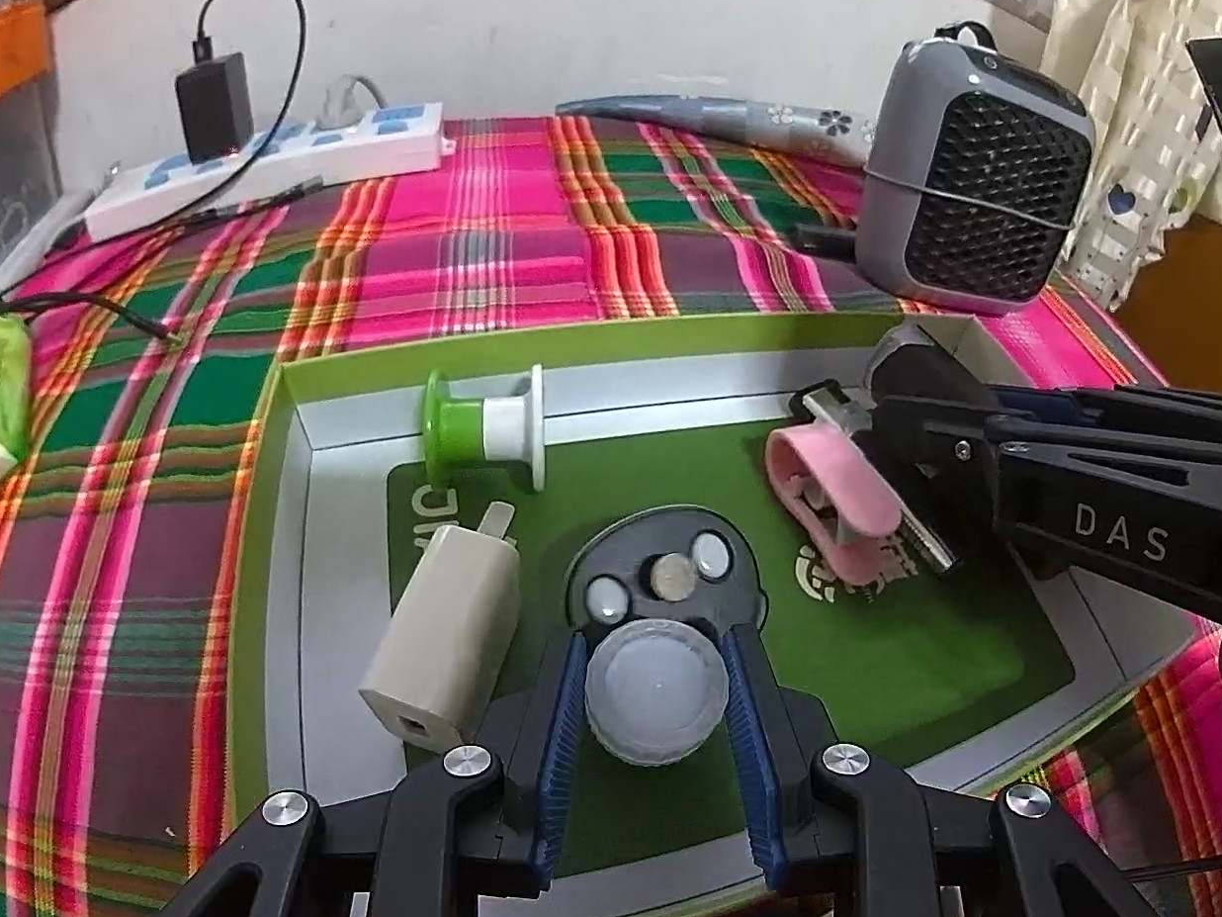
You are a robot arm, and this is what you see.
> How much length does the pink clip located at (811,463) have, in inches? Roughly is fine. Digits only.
2
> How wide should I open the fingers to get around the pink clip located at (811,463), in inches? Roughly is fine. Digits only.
1
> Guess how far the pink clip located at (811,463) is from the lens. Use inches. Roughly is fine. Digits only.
6
